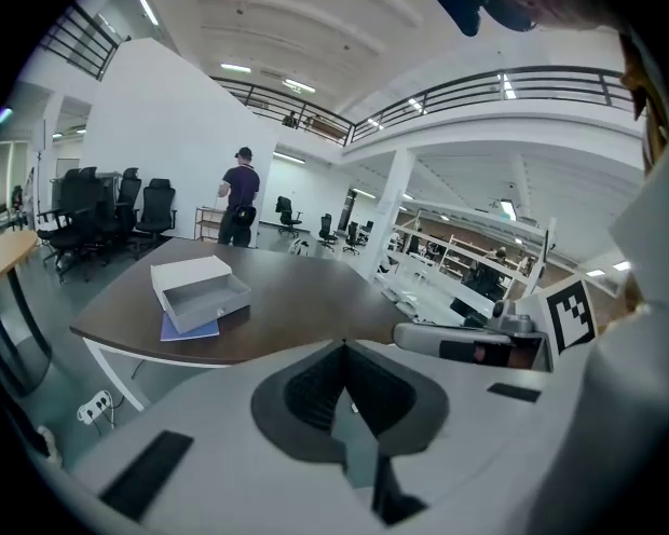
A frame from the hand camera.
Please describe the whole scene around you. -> You are in a large white room with a railed upper level and long ceiling lights. A dark brown table with a white open container on it stands ahead of your gripper, and a person in a dark cap stands behind it. Black office chairs are gathered on the left, with more farther back.
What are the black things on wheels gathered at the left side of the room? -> Office chairs
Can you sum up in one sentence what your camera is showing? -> A wide-angle view of a bright, open indoor space with a dark-topped table in front of your gripper, black office chairs and a person standing near a white wall.
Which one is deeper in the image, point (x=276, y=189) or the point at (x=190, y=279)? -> Point (x=276, y=189), it's more distant.
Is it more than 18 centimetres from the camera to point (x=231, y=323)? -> Yes
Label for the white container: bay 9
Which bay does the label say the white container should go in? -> The label says it should go in bay 9.
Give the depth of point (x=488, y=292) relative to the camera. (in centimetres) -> Approximately 229.9 centimetres.
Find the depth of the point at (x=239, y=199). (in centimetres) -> I'd estimate 182.8 centimetres.
